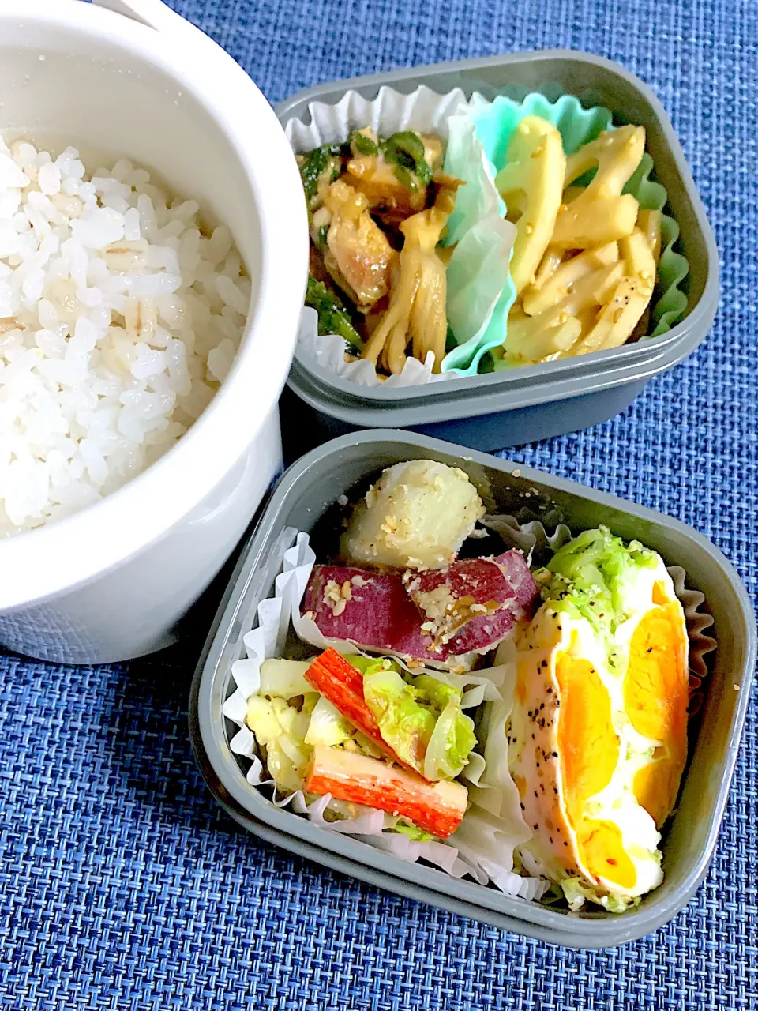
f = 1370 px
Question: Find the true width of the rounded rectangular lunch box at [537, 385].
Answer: 109 millimetres

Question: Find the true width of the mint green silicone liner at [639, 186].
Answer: 65 millimetres

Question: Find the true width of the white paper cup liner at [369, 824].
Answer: 55 millimetres

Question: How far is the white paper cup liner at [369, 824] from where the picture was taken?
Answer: 282 millimetres

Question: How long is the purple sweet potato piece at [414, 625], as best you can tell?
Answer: 50 millimetres

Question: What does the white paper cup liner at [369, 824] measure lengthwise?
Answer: 86 millimetres

